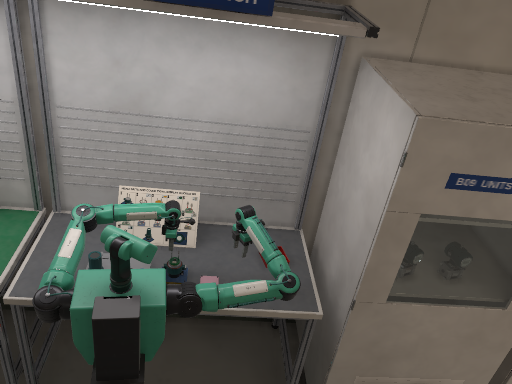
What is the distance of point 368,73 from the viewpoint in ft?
6.867

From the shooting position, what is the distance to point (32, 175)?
94.38 inches

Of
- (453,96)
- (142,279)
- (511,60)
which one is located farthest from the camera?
(511,60)

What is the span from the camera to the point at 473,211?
1805 mm

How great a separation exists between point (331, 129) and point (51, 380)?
83.78 inches

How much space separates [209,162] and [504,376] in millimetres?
1987

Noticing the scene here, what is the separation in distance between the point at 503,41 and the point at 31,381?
2929mm

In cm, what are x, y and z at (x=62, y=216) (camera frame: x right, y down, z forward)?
(-107.0, 13.5, 249.6)

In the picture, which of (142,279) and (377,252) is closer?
(142,279)

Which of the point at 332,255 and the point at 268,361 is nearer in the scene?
the point at 332,255

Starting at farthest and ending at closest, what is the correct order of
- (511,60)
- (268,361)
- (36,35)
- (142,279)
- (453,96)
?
(268,361), (511,60), (36,35), (453,96), (142,279)

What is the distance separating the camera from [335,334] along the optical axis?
2253 mm

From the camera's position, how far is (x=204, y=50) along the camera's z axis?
212.0 cm

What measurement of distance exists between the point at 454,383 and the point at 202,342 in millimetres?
1514

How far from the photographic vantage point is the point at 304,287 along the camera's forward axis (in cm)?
227.7

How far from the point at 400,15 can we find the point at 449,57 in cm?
34.9

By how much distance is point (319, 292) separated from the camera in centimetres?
259.5

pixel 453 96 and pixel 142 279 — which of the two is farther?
pixel 453 96

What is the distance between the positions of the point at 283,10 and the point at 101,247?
1474mm

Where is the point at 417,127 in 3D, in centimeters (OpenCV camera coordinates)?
(56.9, -22.7, 159.0)

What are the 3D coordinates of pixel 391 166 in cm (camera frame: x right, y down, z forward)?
(52.7, -9.9, 175.5)

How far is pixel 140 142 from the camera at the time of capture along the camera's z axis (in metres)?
2.350

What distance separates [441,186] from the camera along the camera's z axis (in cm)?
173.1
